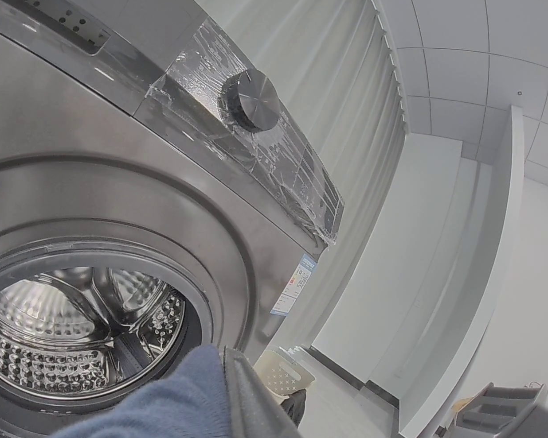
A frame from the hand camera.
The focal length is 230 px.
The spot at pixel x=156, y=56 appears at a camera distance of 12.9 cm.
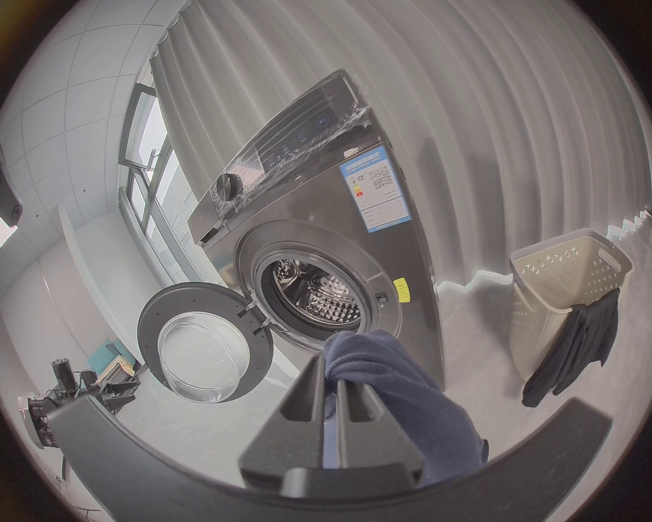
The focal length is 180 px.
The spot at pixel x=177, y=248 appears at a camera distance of 221.8 cm.
